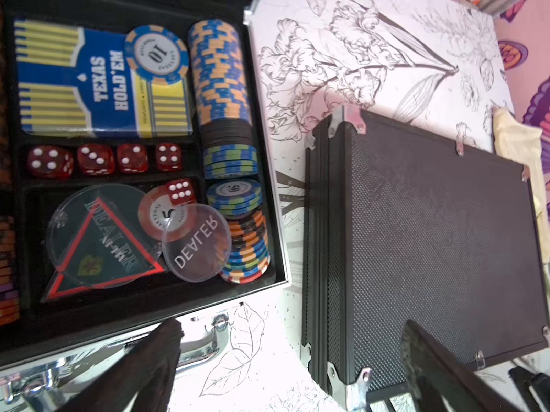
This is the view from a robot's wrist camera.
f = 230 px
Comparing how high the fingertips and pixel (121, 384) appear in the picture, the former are higher.
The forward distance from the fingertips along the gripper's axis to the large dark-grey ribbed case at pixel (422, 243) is 4.0in.
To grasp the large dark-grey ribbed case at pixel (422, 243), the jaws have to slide right.
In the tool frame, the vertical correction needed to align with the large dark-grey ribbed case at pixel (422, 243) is 1.3in down.
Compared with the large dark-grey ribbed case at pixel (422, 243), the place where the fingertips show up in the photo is lower.
